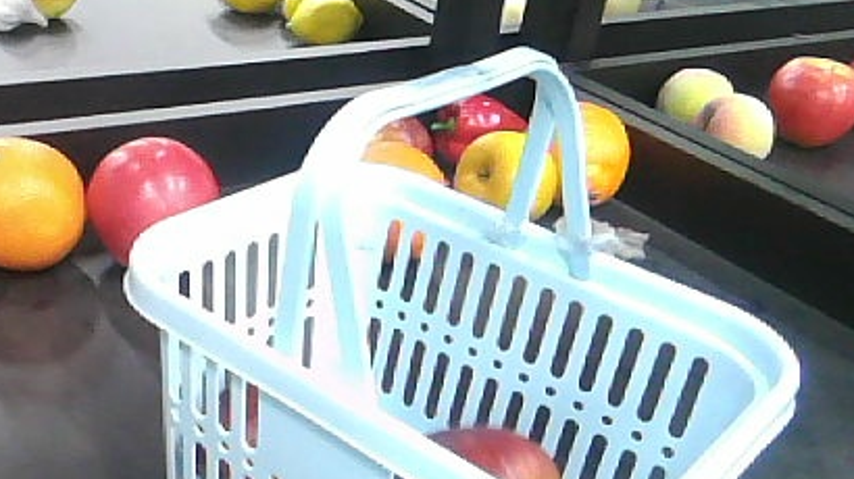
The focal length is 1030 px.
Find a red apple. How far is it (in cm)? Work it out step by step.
Pixel: (817, 96)
Edge pixels: (817, 57), (817, 144)
Apparent size = 144 − 57 = 87 px
True size ≈ 9.2 cm
Depth = focal length × true size / apparent size = 1030 × 9.2 / 87 = 108.9 cm
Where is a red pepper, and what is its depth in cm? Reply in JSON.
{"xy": [471, 117], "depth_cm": 93.3}
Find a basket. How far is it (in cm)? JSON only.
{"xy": [346, 309], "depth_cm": 37.7}
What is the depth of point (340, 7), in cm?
121.7
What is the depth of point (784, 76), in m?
1.108
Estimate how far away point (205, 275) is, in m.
0.528
